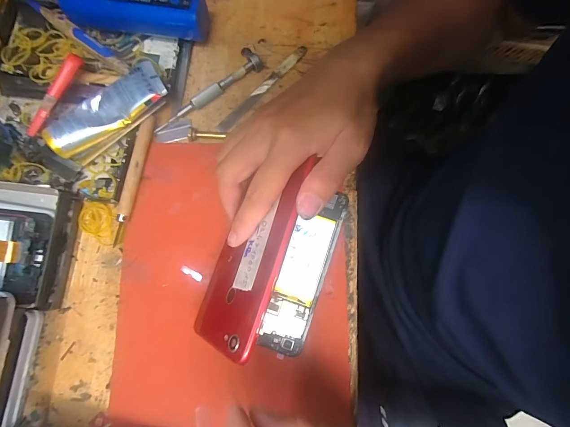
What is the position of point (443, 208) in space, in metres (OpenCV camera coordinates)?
(0.170, -0.005, 0.333)

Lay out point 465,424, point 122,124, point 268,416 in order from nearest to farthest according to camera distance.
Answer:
1. point 268,416
2. point 122,124
3. point 465,424

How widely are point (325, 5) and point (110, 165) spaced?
281 millimetres

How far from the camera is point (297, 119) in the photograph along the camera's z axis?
0.22 meters

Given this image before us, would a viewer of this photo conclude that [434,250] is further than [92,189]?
Yes

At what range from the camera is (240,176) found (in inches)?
9.62

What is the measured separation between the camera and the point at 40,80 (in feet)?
0.96

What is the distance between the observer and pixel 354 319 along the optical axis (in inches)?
11.12

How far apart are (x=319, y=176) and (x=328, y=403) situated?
19.3 centimetres

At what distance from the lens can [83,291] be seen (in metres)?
0.28

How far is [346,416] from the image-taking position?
263mm

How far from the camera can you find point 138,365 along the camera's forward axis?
0.869 feet

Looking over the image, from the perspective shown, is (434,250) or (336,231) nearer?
(336,231)

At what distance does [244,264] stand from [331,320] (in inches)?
4.08

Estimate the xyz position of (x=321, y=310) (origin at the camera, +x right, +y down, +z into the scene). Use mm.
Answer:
(33, 87, 276)

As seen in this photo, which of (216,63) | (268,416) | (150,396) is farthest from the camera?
(216,63)

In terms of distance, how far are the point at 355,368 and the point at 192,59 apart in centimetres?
34.3

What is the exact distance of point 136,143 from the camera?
289 mm

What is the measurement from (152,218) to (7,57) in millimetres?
218

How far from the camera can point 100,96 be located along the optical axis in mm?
284

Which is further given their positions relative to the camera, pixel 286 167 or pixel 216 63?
pixel 216 63

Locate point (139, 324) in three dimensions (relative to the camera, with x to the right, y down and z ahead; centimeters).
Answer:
(-12.8, 9.8, 27.2)

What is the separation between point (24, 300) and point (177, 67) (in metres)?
0.25
